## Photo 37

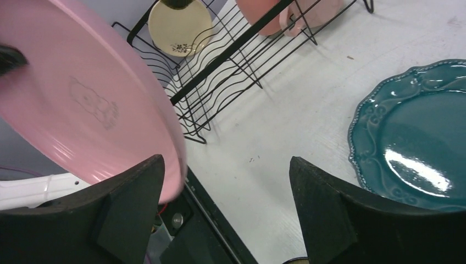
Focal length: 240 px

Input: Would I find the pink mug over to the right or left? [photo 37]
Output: right
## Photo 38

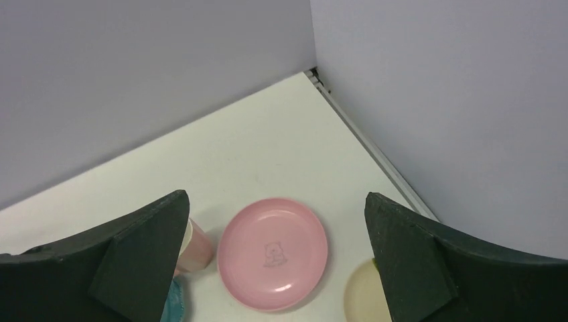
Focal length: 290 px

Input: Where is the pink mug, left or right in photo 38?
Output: left
